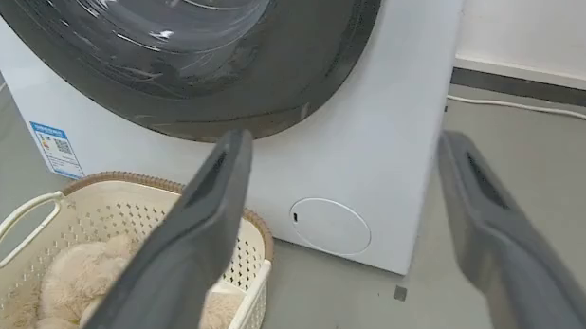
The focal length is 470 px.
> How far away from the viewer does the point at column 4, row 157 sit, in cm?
91.3 centimeters.
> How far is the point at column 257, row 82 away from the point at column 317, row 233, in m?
0.273 meters.
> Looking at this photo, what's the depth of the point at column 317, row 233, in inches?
25.9 inches.
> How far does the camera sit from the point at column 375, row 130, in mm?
495 millimeters.
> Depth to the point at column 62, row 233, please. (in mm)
626 millimeters.
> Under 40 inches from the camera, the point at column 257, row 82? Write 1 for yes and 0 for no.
1
